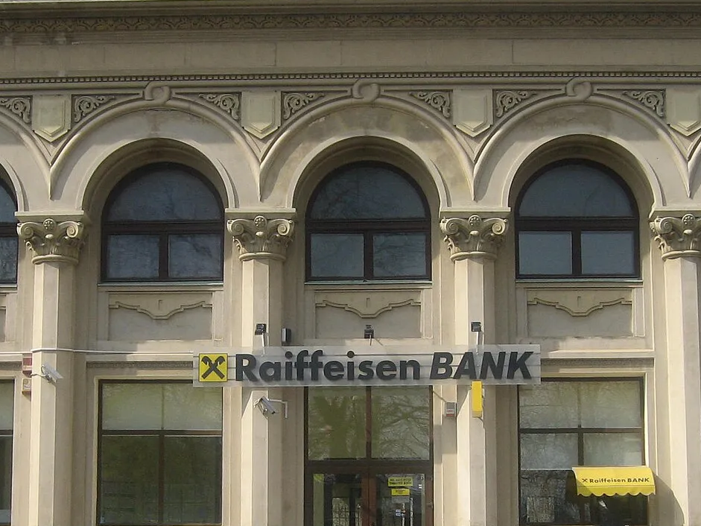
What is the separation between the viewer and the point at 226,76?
2667 cm

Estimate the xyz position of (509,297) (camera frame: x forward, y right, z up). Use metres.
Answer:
(26.41, 3.07, -0.67)

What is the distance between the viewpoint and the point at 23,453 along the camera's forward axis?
25960mm

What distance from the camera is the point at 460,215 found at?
85.2ft

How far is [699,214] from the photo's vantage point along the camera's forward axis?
25738 mm

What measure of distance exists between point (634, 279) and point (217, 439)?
28.2 feet

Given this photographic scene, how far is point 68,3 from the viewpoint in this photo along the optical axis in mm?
26195

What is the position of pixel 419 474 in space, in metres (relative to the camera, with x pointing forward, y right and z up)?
(26.16, 1.31, -4.05)

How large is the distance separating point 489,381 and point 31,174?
9561 mm

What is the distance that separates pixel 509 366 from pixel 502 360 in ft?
0.55

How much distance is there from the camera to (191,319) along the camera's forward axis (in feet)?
87.3

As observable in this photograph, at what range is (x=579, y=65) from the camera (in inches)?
1041

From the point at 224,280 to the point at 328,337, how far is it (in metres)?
2.28

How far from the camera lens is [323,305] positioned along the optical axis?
26.7 metres

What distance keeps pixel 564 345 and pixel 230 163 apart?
7.27m

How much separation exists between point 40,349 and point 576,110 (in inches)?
438

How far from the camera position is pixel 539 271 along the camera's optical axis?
2676cm

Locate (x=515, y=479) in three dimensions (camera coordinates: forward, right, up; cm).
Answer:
(2572, 311, -409)
